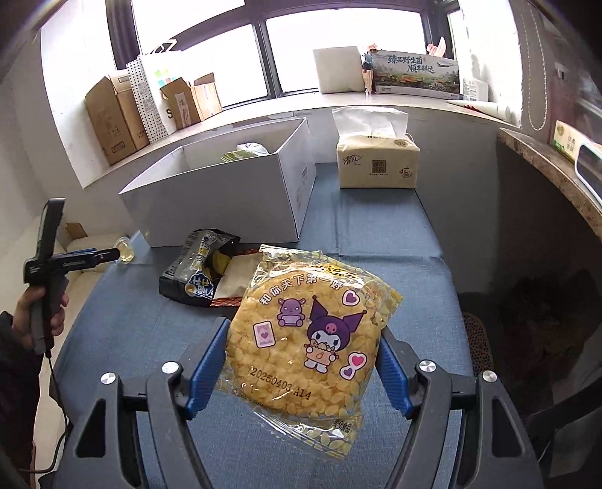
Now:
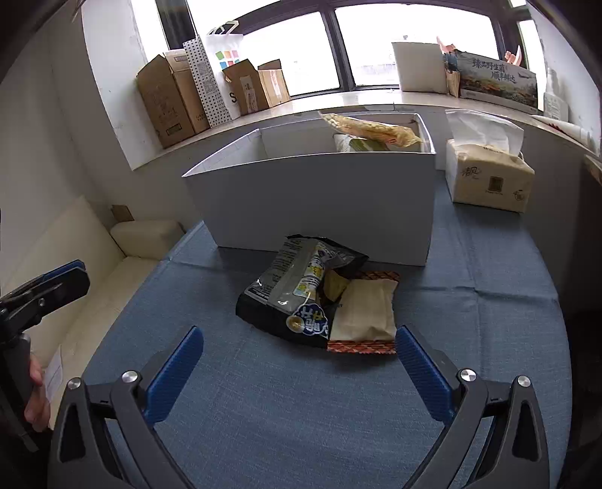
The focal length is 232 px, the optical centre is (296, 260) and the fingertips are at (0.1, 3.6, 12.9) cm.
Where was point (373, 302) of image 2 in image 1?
[243, 269]
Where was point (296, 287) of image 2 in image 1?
[191, 264]
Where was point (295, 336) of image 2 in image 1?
[193, 300]
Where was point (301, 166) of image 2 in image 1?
[201, 176]
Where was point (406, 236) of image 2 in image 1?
[273, 219]
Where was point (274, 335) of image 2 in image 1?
[182, 303]
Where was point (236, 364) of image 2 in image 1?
[157, 327]
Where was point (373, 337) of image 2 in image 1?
[241, 294]
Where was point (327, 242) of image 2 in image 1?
[214, 231]
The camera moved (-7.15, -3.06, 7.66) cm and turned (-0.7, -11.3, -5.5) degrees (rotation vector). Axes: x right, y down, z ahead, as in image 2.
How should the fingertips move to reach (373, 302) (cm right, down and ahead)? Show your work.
Same point in image 1: (243, 269)
Lens distortion: small
Corrected for the turn = (243, 269) rotated by (0.7, 11.3, 5.5) degrees = (289, 263)
Disparity in x = 289 - 373 = -84 px
Pixels from centre = 289 - 296 = -7 px
Depth = (focal length * move right - pixels from centre * move ahead) / disparity = (232 * (-7.15) - (-7) * 7.66) / (-84) = (-1658.8 - (-53.62)) / (-84) = -1605.18 / (-84) = 19.1 cm
Right of the camera ≈ 6.7 cm
Down from the camera ≈ 3.7 cm
Offset = (right, down, depth) - fingertips = (6.7, 3.7, 19.1) - (0.1, 3.6, 12.9) = (6.6, 0.1, 6.2) cm
Is that point where the fingertips would close? no
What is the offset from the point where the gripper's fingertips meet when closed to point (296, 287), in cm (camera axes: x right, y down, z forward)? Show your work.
Same point in image 1: (191, 264)
Lens distortion: too large to triangulate
Estimated depth ≈ 19.1 cm
Right of the camera = (x - centre x) * depth / focal length = (296 - 296) * 19.1 / 232 = 0.0 cm
Down from the camera = (y - centre y) * depth / focal length = (287 - 260) * 19.1 / 232 = 2.2 cm
Offset = (right, down, depth) - fingertips = (0.0, 2.2, 19.1) - (0.1, 3.6, 12.9) = (-0.1, -1.4, 6.2) cm
Is that point where the fingertips would close? no
